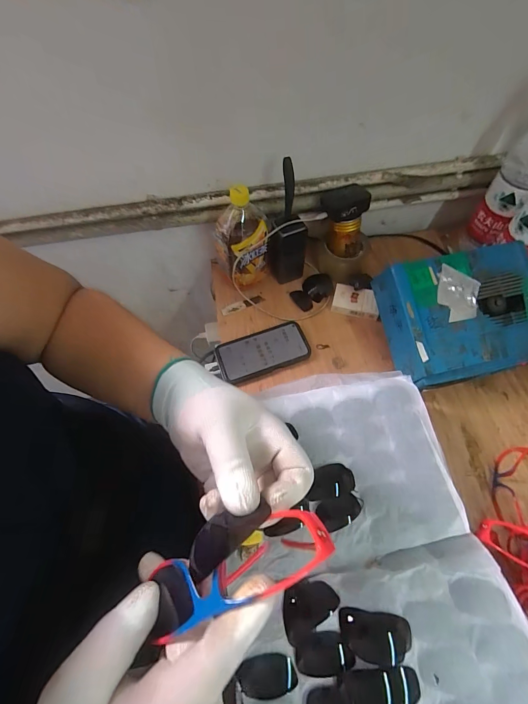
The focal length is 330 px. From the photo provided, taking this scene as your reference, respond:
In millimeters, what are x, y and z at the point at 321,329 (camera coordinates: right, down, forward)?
(111, -44, 644)

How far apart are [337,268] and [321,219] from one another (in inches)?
4.04

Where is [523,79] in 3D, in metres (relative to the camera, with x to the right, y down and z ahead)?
(0.417, -0.438, 0.532)

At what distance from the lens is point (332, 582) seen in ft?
1.160

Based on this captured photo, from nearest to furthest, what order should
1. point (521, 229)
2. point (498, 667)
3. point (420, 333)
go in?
1. point (498, 667)
2. point (420, 333)
3. point (521, 229)

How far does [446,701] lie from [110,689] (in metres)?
0.314

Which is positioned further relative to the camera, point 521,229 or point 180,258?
point 180,258

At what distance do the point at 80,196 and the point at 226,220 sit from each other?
25.2 cm

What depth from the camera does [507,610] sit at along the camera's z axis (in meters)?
0.324

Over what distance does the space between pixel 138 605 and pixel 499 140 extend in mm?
886

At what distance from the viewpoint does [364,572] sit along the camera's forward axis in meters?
0.360

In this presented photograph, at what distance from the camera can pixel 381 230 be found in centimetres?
77.0

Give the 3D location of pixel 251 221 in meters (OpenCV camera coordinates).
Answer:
(-0.024, -0.246, 0.626)

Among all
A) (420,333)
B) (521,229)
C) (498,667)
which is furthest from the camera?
(521,229)

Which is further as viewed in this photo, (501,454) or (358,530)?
(501,454)

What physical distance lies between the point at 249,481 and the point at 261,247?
0.478 m

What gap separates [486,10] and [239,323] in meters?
0.527

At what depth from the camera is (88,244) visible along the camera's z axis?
0.701 metres

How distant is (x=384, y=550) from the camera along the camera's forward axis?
1.199 ft

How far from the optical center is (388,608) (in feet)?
1.089

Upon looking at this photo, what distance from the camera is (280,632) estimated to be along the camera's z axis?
330mm

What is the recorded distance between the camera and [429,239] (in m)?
0.746

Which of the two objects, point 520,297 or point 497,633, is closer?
point 497,633
